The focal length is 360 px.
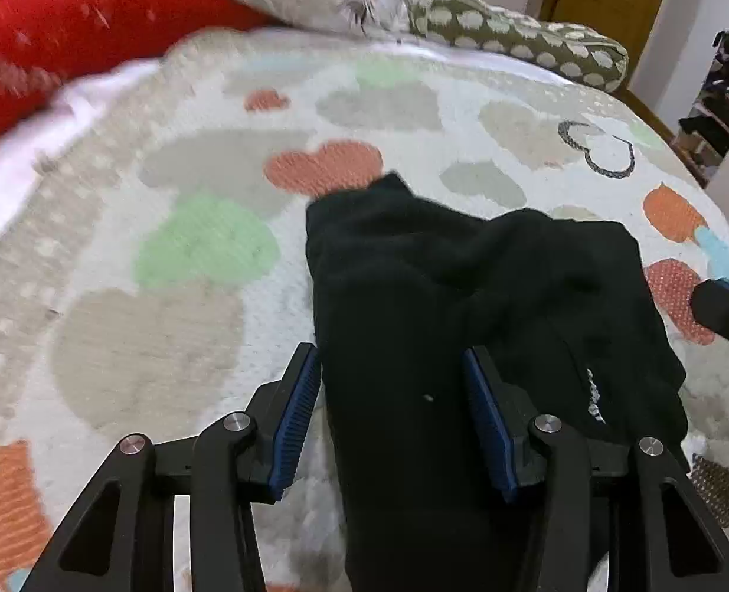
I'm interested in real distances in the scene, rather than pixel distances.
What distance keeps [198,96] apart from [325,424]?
0.35 meters

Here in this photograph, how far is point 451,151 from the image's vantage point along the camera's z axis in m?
0.29

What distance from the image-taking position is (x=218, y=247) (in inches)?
8.23

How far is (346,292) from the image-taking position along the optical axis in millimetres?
130

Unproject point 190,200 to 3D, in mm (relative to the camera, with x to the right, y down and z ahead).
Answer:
(-125, -65, 231)

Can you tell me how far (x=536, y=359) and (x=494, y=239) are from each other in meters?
0.06

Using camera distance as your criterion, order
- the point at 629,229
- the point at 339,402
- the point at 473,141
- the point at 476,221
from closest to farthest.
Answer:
the point at 339,402
the point at 476,221
the point at 629,229
the point at 473,141

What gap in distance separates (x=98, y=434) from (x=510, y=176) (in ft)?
1.11

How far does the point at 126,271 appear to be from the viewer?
19.1 cm

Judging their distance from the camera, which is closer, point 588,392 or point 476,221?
point 588,392

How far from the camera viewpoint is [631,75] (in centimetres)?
199.3

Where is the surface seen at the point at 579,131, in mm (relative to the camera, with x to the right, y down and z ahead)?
(257, -194, 346)

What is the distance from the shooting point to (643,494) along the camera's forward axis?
1.92 inches

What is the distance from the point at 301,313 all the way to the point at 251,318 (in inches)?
1.05

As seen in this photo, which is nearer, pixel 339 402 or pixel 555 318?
pixel 339 402

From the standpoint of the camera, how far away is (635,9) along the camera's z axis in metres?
1.49

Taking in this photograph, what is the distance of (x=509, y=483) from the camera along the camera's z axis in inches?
2.56

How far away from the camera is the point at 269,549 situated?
118 mm

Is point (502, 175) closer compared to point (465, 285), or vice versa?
point (465, 285)

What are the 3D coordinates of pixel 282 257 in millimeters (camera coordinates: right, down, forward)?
(-48, -22, 209)

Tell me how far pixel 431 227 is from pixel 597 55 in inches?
24.10

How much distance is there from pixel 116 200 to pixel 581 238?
315mm

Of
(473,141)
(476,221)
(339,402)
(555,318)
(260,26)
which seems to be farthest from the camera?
(260,26)
